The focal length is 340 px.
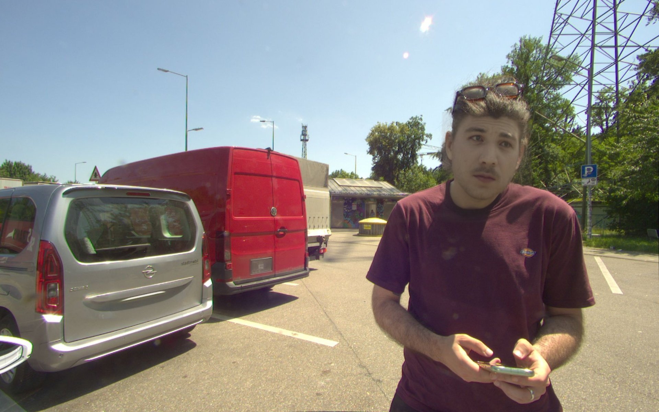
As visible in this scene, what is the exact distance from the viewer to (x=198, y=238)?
3.89 m

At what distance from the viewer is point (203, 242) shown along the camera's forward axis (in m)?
4.00

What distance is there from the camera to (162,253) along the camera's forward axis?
11.4ft

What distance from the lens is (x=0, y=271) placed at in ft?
9.51

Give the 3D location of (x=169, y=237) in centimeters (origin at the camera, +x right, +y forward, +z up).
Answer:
(-176, 369, -27)

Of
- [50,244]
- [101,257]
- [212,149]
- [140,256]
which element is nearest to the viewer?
[50,244]

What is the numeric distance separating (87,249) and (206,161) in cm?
251

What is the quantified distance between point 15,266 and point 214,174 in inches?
104

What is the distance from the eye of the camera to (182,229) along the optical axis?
153 inches

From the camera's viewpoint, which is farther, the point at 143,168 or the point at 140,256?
the point at 143,168

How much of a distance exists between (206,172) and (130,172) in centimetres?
258

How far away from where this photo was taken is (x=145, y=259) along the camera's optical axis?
3271 mm

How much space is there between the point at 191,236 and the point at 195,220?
20cm

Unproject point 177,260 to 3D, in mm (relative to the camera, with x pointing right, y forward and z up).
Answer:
(-1619, 3581, -489)

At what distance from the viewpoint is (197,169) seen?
17.5 feet

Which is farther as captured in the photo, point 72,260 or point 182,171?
point 182,171

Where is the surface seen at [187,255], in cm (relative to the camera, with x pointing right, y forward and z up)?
(-157, 373, -46)

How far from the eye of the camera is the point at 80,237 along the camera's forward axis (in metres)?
2.95

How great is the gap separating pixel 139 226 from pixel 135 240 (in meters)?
0.20

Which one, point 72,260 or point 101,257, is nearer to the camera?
point 72,260

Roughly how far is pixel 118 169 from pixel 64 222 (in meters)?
4.96

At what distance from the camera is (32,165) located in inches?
2736

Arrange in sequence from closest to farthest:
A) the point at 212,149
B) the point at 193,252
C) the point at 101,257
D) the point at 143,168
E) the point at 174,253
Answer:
the point at 101,257, the point at 174,253, the point at 193,252, the point at 212,149, the point at 143,168
